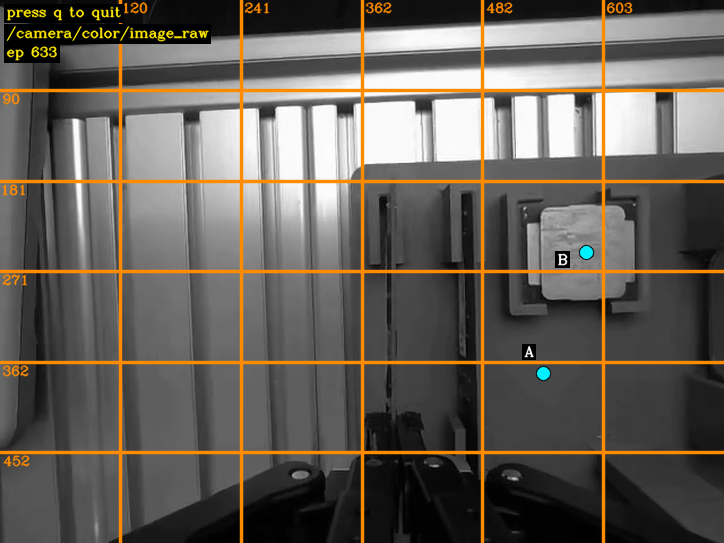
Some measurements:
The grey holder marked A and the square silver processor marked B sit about 62 millimetres from each other.
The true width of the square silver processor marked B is 39 millimetres.
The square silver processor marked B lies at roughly 203 millimetres from the camera.
